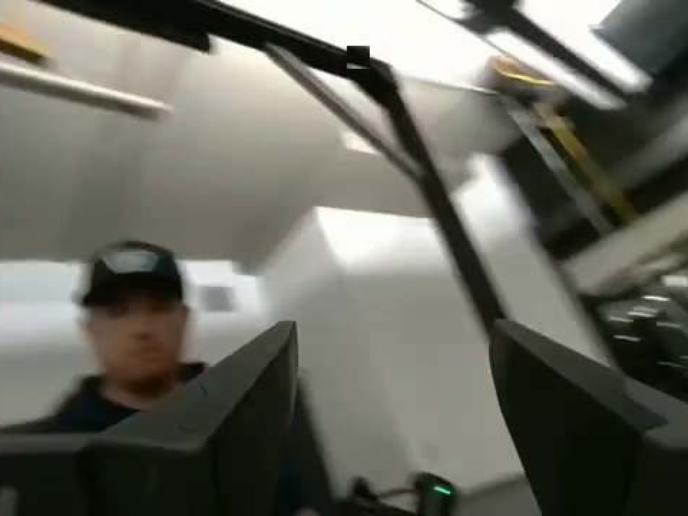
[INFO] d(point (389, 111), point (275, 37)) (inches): 7.4
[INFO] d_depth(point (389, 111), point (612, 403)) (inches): 24.5
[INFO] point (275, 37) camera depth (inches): 25.5
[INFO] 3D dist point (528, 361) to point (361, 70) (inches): 27.3
